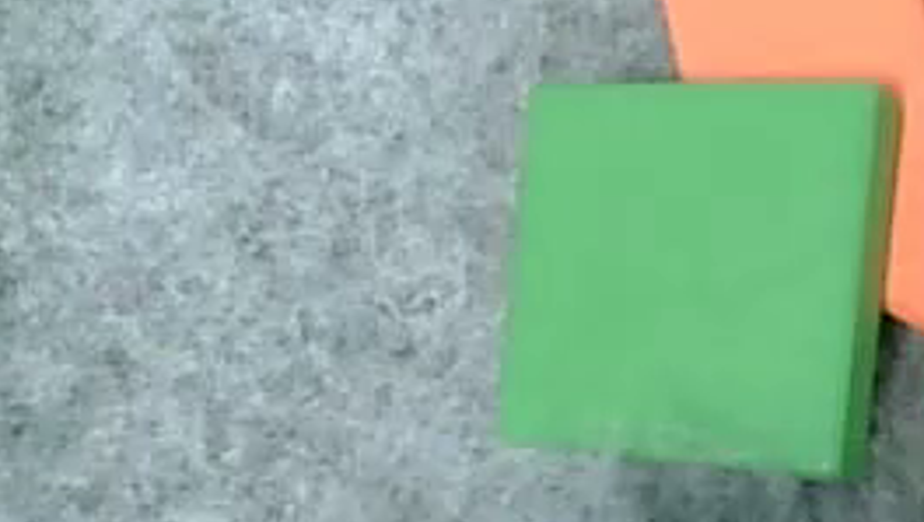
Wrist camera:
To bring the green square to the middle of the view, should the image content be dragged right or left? left
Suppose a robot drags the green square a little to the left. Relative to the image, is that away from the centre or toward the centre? toward the centre
